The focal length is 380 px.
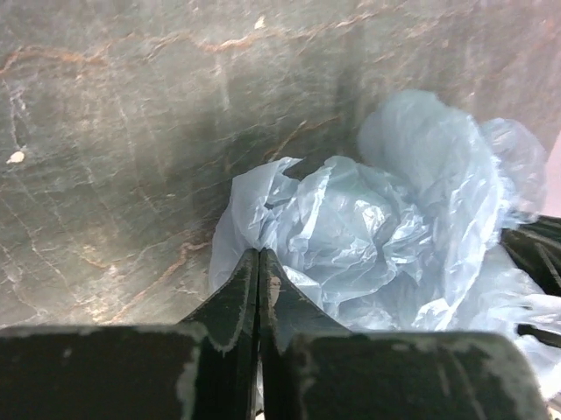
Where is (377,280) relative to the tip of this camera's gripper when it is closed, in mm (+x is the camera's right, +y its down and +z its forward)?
(51, 11, 17)

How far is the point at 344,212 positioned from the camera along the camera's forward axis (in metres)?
0.16

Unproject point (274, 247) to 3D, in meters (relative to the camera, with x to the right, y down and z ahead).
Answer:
(-0.003, 0.015, 0.154)

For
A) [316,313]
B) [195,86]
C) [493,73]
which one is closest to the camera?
[316,313]

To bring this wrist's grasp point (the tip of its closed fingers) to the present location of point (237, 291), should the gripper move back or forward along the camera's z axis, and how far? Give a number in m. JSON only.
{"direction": "back", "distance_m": 0.050}

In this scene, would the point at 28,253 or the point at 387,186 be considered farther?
the point at 387,186

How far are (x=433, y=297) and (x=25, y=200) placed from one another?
163 millimetres

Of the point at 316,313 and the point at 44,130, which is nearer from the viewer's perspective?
the point at 316,313

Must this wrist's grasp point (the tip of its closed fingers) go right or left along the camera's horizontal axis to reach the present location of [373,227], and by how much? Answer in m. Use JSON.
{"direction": "right", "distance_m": 0.049}

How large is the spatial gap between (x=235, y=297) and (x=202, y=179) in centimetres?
8.5

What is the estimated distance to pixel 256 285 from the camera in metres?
0.11

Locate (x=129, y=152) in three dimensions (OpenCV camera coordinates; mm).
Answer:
(-57, -22, 140)

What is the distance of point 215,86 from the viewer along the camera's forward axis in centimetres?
15.5

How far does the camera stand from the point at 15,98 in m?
0.11

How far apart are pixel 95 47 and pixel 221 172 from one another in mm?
73

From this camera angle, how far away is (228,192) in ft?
0.59

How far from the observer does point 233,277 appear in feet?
0.36

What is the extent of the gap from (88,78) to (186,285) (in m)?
0.10

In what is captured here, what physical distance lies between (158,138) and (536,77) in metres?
0.45

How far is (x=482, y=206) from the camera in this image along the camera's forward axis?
169 mm

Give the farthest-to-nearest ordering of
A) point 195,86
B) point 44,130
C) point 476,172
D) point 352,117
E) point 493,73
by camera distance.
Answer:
point 493,73 → point 352,117 → point 476,172 → point 195,86 → point 44,130

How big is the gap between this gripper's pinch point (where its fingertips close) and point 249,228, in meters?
0.01

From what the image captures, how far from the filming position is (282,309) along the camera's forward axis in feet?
0.29

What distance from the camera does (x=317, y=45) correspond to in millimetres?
185

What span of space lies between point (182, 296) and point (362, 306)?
8.7cm

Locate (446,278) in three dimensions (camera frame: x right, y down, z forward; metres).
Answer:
(0.072, 0.030, 0.166)
